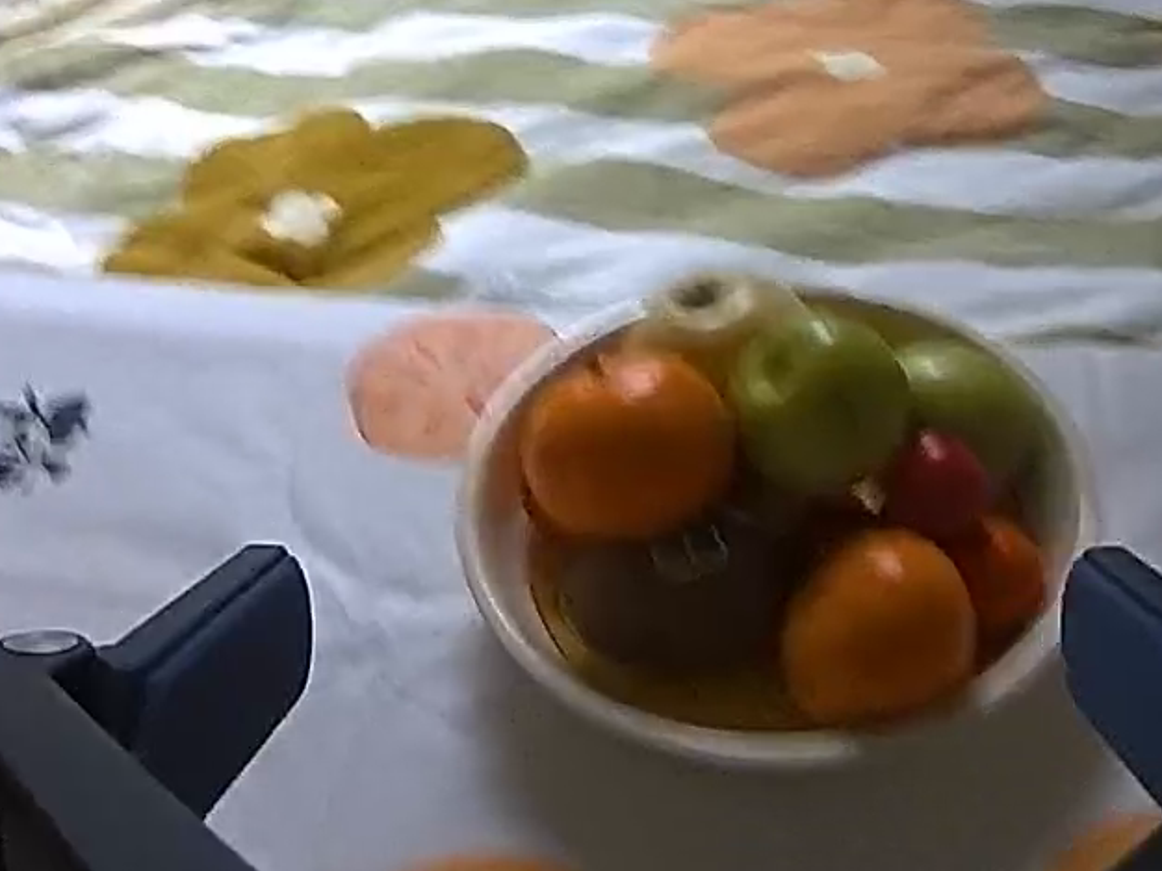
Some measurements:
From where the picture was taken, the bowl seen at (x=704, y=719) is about 0.383 m away.
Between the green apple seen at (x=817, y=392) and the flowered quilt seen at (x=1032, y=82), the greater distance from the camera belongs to the flowered quilt.
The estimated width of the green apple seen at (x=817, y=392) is 0.051 m.
